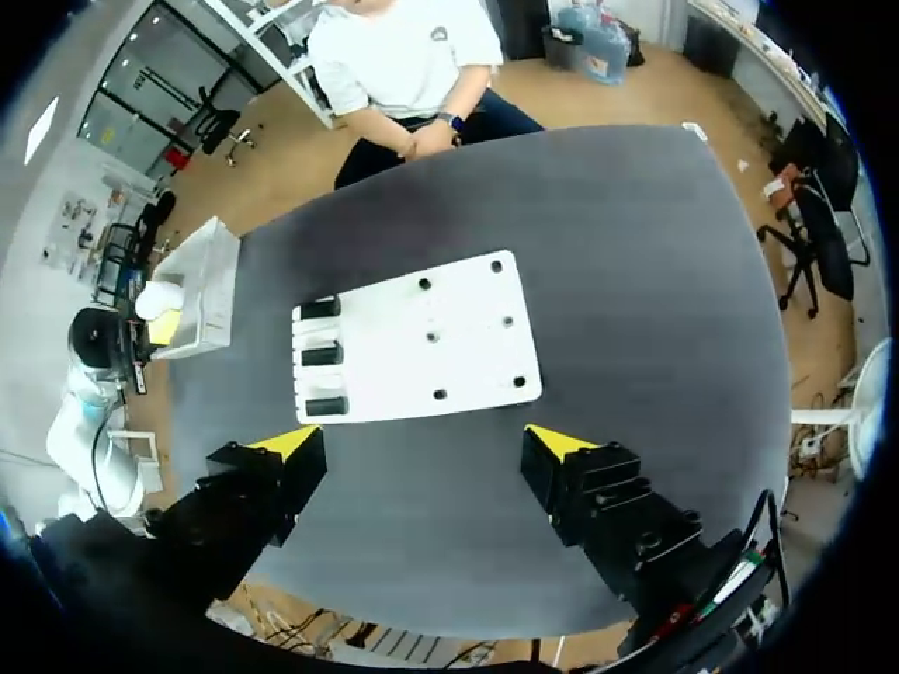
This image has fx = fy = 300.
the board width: 0.161 m.
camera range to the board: 0.320 m.
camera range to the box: 0.396 m.
